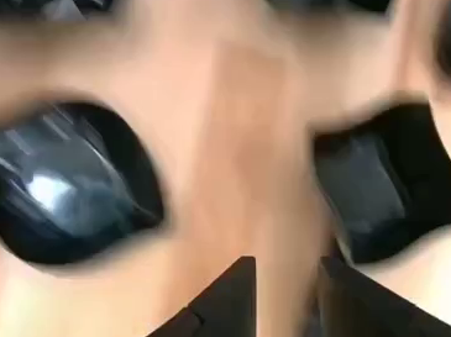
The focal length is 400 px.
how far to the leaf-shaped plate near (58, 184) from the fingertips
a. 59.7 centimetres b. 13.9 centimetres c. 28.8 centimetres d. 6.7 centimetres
b.

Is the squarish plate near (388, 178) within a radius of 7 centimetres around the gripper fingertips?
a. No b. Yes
a.

